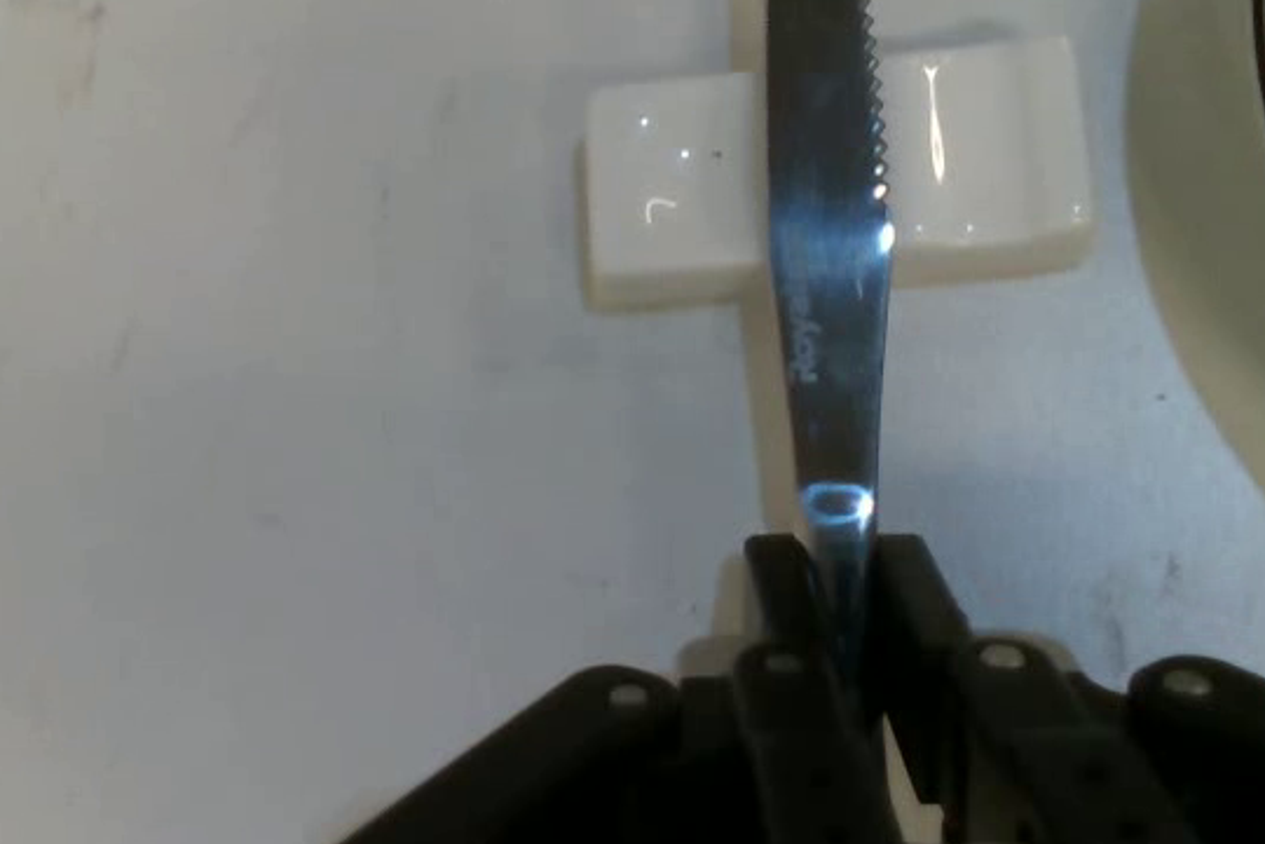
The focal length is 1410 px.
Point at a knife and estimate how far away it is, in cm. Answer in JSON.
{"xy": [823, 162], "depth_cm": 17.9}
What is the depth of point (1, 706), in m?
0.24
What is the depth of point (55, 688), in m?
0.24
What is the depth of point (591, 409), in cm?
22.9
